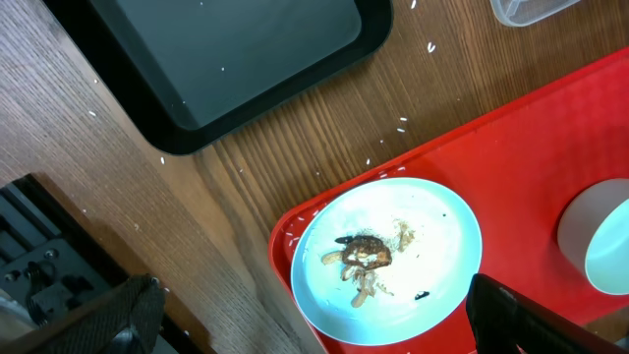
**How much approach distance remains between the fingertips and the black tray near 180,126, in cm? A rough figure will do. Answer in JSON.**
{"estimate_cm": 17}

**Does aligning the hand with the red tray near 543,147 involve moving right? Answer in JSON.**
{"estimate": true}

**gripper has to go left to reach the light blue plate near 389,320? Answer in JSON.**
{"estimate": false}

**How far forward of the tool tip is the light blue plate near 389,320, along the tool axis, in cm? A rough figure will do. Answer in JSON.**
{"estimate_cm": 17}

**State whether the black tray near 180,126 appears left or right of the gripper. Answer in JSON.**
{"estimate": "left"}

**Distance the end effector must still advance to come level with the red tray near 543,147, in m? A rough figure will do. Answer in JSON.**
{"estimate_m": 0.21}

